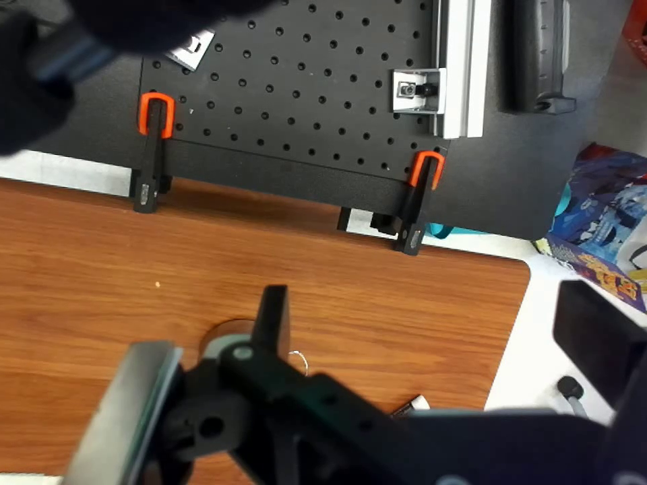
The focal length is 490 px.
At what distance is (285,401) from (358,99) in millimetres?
417

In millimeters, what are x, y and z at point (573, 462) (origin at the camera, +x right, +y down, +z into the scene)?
(42, 37, 82)

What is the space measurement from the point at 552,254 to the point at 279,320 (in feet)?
4.00

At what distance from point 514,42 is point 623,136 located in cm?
99.4

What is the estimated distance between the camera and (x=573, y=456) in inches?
3.28

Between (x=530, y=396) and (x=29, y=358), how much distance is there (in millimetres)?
1414

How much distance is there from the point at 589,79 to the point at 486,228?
18.2cm

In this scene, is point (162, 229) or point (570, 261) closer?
point (162, 229)

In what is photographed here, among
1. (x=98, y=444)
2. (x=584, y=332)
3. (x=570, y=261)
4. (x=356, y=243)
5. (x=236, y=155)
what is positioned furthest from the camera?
(x=570, y=261)

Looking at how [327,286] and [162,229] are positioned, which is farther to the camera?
[327,286]

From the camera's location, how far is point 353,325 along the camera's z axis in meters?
0.55

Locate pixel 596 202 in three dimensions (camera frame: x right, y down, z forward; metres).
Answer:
(0.556, -0.082, 0.992)

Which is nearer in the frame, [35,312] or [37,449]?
[35,312]

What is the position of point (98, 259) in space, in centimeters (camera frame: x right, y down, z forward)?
(-21.6, 1.6, 48.3)

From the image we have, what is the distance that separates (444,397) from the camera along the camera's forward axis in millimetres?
599

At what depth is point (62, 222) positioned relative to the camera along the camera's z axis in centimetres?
46.8

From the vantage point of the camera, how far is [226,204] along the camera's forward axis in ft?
1.70

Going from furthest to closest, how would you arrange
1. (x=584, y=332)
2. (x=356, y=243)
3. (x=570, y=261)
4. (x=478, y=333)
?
(x=570, y=261)
(x=478, y=333)
(x=356, y=243)
(x=584, y=332)

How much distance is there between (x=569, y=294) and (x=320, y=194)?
14.52 inches

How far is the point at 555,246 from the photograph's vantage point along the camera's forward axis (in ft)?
3.70

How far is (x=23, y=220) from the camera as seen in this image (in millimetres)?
462

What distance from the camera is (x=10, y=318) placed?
19.20 inches

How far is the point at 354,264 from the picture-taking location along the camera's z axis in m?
0.52
